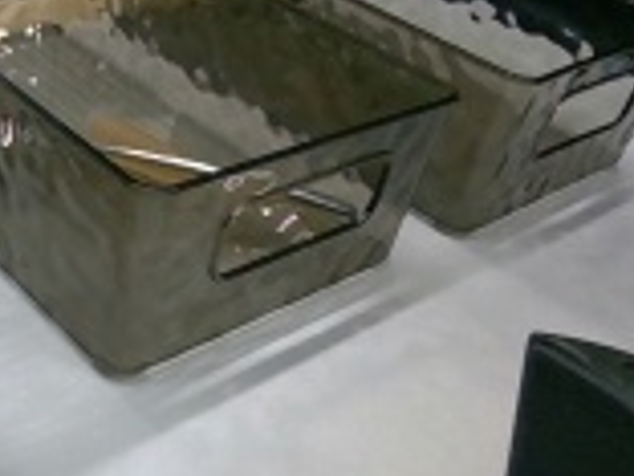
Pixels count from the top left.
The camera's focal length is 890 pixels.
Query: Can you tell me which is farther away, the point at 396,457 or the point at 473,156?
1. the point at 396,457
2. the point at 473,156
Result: 2
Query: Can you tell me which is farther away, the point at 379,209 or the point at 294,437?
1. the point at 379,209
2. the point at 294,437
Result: 1
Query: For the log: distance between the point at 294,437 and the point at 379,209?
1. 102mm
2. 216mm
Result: 1
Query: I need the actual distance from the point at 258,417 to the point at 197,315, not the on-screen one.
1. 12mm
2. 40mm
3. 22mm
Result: 2
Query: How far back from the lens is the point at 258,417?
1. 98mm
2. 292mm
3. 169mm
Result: 2
